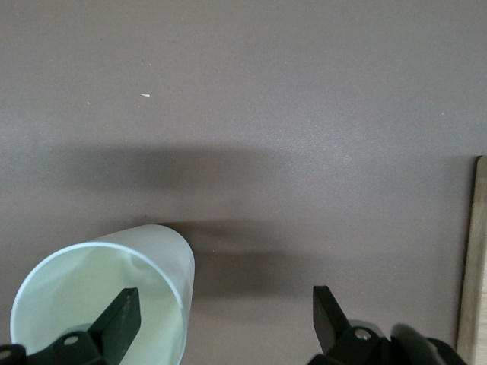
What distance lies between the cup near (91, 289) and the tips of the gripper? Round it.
~0.08 meters
